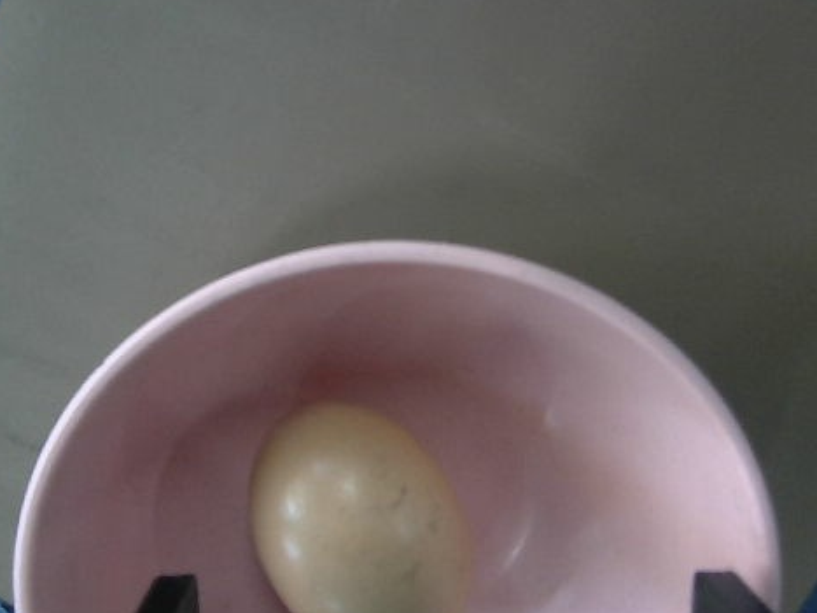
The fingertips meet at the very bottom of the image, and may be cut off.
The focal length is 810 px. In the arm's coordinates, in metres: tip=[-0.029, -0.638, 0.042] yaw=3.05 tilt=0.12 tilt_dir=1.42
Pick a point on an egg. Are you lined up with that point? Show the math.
Egg: at (359, 526)
Going straight down, the gripper lands at: (436, 566)
Error right in the picture ~ -0.016 m
Error up in the picture ~ 0.009 m
Picture right, in the arm's axes = (cos(yaw), sin(yaw)) = (cos(3.05), sin(3.05)) = (-0.996, 0.091)
Picture up, in the arm's axes = (-sin(yaw), cos(yaw)) = (-0.091, -0.996)
Move = error right * picture right + error up * picture up = -0.016 * (-0.996, 0.091) + 0.009 * (-0.091, -0.996) = (0.015, -0.010) m
New position = tip + move = (-0.029, -0.638) + (0.015, -0.010) = (-0.014, -0.648) m
Distance to move = sqrt(0.015**2 + (-0.010)**2) = 0.018 m
Lined up (within 0.02 m)? 0.018 < 0.02, so yes
